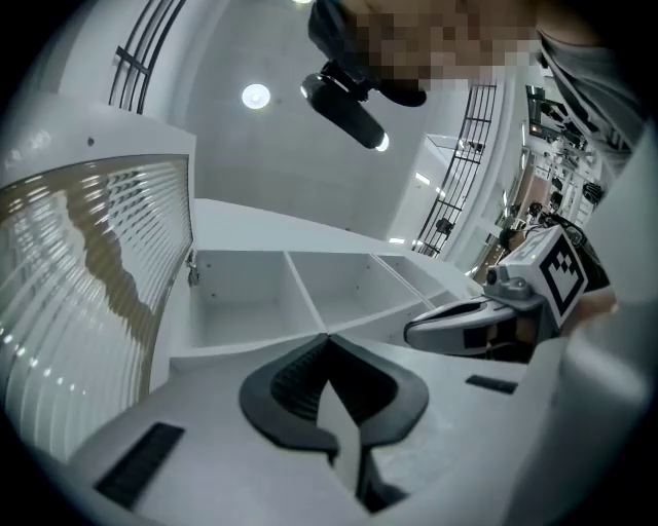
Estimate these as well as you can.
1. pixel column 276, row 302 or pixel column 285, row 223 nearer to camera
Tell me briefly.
Pixel column 276, row 302 is closest.
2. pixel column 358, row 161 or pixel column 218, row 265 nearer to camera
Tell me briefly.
Pixel column 218, row 265 is closest.
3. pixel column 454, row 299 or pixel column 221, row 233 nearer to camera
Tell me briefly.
Pixel column 454, row 299 is closest.
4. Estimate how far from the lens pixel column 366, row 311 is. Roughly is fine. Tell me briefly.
Estimated at 71cm.
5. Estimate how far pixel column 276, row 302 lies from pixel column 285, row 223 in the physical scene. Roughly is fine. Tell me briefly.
106cm
